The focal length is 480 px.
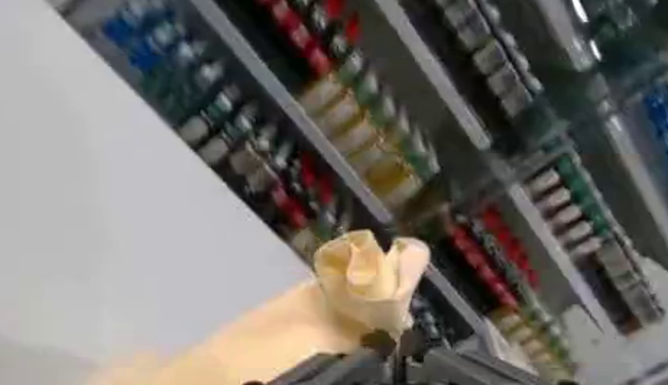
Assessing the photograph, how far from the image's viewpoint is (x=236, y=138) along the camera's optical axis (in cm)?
134.6

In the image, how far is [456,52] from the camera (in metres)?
1.296

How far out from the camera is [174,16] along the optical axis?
1.390m

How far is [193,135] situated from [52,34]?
867mm

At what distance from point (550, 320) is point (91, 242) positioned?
160.4cm

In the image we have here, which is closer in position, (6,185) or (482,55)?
(6,185)

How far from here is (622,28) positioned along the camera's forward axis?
4.136ft

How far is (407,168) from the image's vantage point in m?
1.377

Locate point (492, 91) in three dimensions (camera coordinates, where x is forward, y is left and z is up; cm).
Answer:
(132.4, -44.4, 28.0)

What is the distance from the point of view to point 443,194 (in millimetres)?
1340

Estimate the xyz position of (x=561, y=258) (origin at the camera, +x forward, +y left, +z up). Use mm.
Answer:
(1497, -744, -214)

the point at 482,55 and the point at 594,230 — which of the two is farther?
the point at 594,230

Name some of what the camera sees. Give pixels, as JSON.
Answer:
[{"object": "shirt", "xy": [369, 275]}]

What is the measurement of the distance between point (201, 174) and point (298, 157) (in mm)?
928

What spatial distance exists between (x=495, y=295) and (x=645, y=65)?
0.810 meters

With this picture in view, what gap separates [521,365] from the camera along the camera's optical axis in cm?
126.6

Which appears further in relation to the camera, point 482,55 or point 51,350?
point 482,55

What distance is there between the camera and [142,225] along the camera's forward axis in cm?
41.0
